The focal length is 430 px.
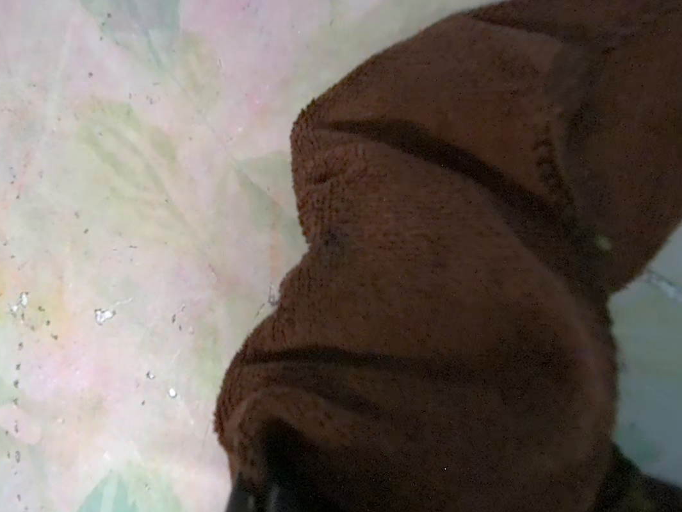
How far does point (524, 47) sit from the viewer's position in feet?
0.34

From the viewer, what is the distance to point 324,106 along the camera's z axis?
0.378 feet

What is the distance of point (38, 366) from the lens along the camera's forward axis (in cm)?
12.8

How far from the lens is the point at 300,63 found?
12.1 centimetres

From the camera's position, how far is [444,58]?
0.11 metres

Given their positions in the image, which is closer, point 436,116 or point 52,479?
point 436,116

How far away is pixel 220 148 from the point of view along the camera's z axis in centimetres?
12.3

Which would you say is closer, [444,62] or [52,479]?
[444,62]

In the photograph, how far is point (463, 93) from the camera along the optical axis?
4.18 inches

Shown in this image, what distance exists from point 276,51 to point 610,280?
9.7 centimetres

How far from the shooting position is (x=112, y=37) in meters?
0.12

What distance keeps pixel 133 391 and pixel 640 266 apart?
137 mm

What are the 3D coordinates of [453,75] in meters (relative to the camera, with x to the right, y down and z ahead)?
(0.025, -0.039, 0.107)

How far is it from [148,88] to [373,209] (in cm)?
7.8

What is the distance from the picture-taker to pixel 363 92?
0.369 ft

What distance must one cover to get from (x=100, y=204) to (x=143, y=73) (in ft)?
0.13

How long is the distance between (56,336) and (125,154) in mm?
61

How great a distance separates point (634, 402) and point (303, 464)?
88mm

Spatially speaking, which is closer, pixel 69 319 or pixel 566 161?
pixel 566 161

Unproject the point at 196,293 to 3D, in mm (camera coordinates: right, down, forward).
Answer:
(-44, 11, 126)

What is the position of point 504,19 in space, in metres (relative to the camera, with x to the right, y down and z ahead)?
(0.039, -0.055, 0.116)
